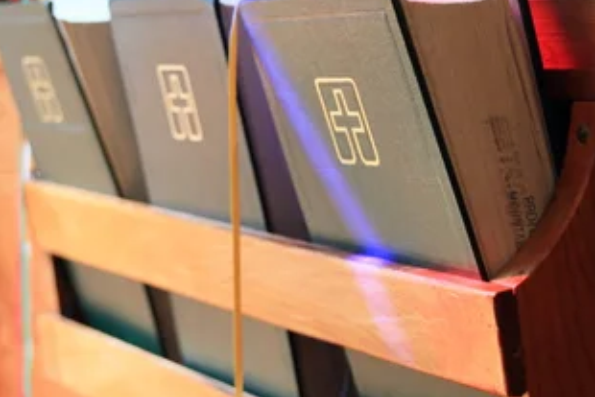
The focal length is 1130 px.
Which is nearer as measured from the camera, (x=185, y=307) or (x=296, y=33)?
(x=296, y=33)

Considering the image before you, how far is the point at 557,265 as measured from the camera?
0.55m

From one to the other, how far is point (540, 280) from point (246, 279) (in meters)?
0.21

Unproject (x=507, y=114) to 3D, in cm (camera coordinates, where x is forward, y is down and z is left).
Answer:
(55, -4, -10)

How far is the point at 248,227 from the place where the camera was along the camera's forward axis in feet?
2.35

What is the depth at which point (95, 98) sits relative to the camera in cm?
82

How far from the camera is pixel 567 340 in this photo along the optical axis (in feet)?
1.83

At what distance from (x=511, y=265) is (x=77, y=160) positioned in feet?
1.41

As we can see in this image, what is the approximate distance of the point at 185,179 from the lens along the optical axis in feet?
2.50

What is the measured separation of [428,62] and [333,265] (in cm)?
14

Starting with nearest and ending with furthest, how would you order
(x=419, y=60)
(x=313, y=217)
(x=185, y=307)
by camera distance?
(x=419, y=60), (x=313, y=217), (x=185, y=307)

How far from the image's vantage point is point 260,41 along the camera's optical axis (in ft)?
2.03

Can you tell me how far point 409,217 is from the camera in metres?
0.58

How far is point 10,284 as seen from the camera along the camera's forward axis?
44.2 inches

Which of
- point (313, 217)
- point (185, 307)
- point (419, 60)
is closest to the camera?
point (419, 60)

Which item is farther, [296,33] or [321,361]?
[321,361]

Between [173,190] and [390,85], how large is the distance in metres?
0.27

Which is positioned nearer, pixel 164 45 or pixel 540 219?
pixel 540 219

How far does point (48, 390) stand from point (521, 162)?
0.67 metres

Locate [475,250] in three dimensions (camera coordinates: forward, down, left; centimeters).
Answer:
(56, 3, -9)

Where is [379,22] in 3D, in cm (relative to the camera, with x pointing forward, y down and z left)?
(53, -8, -4)

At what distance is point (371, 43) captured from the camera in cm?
54

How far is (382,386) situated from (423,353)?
0.10 m
